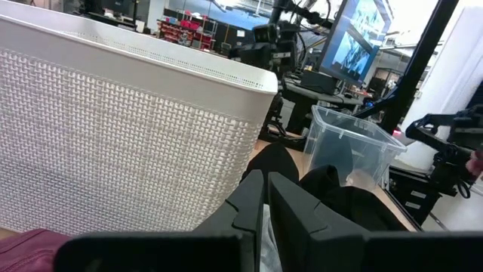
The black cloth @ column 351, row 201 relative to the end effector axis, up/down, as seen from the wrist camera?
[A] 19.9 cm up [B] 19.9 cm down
B
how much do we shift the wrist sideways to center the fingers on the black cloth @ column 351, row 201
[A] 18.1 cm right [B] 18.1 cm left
A
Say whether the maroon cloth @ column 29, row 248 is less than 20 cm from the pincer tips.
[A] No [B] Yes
A
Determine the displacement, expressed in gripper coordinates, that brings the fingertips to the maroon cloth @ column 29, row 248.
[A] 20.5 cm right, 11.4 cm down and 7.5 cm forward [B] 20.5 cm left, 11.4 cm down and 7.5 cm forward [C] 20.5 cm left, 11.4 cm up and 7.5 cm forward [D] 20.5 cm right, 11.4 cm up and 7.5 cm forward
B
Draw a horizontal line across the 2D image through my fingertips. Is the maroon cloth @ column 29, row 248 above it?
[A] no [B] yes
A
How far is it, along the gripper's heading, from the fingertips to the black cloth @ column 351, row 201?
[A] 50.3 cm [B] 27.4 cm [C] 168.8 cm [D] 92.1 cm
B
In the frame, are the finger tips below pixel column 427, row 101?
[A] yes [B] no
A
